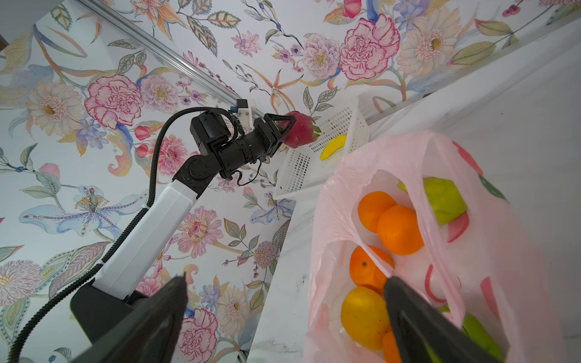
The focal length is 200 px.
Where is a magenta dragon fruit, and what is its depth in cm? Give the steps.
Location: (300, 131)
Edges: (300, 145), (303, 114)
Size in the image = √((303 - 300)² + (145 - 114)²) = 31 px
Physical size ≈ 7.5 cm
Depth = focal length · physical size / size in the image = 200 · 7.5 / 31 = 48.4 cm
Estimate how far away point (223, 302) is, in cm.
68.4
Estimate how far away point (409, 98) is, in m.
0.546
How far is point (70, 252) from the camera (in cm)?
53.2
